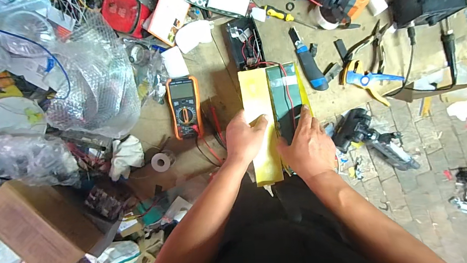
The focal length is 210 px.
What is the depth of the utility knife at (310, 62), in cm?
60.1
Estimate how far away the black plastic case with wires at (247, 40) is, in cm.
59.1
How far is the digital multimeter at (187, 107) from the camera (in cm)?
60.5
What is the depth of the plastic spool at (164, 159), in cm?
61.6
